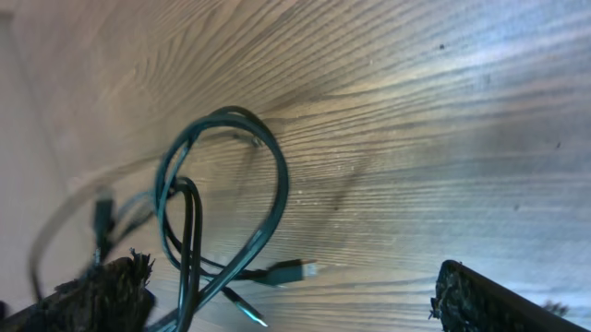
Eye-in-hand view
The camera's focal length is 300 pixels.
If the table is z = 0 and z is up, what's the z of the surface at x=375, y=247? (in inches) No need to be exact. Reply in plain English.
Its height is 0 in.
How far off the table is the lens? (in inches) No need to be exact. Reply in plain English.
It's 9 in up.
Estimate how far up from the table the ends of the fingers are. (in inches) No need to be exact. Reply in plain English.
The tips are 7 in up.
